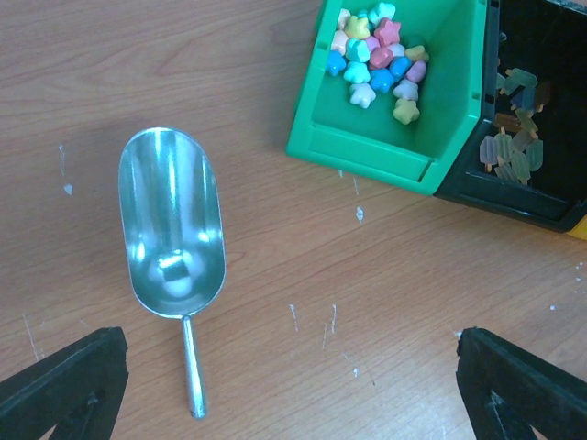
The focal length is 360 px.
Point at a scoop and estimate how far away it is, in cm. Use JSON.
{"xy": [168, 192], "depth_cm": 21.8}
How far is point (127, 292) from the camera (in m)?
0.244
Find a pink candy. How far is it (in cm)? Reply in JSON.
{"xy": [416, 72], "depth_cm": 31.9}
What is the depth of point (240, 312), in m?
0.255
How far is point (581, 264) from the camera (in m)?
0.322
